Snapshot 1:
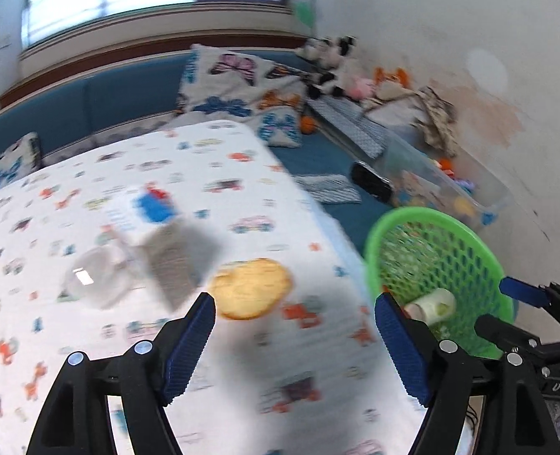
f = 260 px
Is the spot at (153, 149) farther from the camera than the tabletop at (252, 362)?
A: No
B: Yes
B
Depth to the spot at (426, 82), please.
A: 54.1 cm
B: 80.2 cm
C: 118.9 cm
B
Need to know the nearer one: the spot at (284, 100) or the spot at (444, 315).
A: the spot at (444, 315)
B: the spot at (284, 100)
A
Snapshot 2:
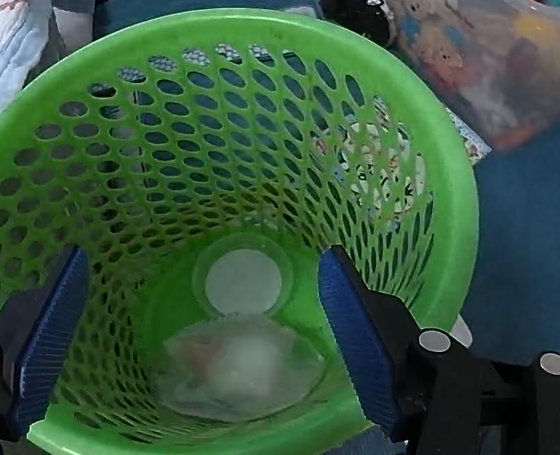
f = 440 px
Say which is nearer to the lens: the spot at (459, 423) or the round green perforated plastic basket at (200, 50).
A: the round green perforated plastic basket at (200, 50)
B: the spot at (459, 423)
B
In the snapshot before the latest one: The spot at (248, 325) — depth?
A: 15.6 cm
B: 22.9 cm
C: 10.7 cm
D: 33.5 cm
B
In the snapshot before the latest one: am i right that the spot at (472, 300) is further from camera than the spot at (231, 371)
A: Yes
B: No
A
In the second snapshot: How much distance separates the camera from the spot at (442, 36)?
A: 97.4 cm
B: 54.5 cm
B
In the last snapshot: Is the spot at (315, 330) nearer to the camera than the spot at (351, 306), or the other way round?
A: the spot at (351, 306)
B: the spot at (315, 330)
A
